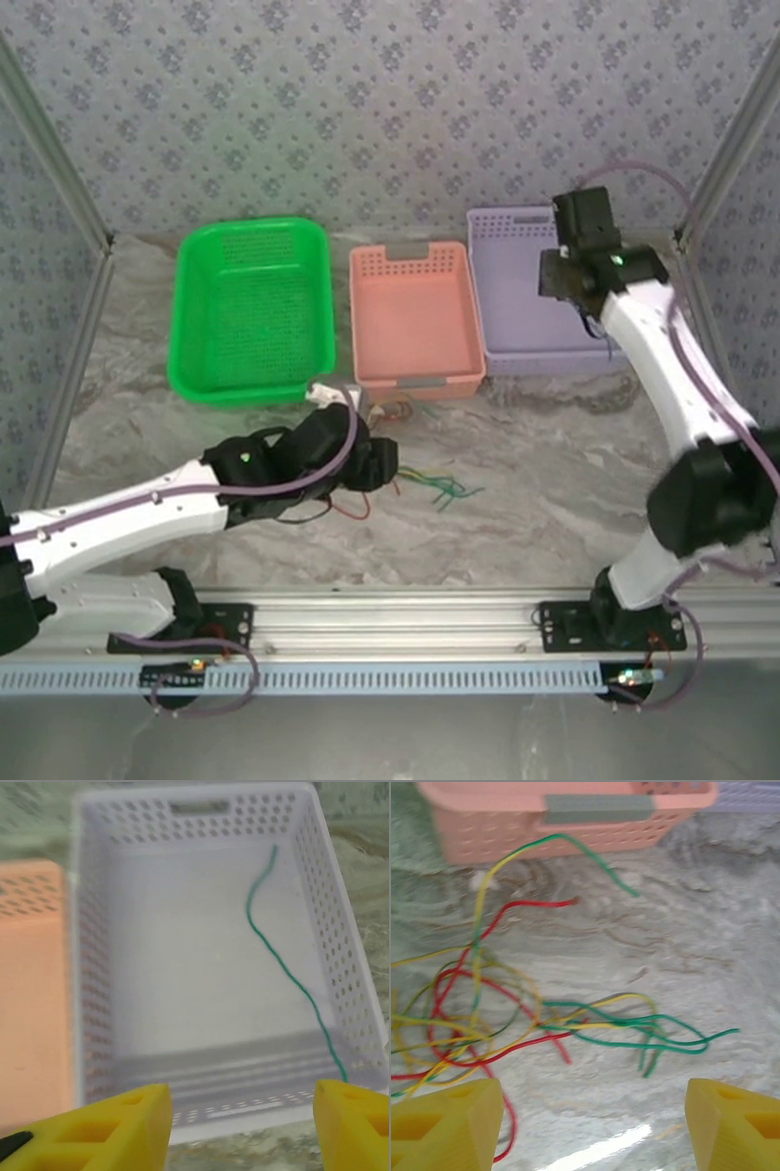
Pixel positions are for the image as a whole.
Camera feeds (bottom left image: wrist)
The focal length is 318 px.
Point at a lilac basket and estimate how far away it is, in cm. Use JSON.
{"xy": [345, 976], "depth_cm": 31.5}
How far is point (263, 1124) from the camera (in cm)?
23.9
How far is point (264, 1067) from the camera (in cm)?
32.9
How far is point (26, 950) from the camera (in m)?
0.344
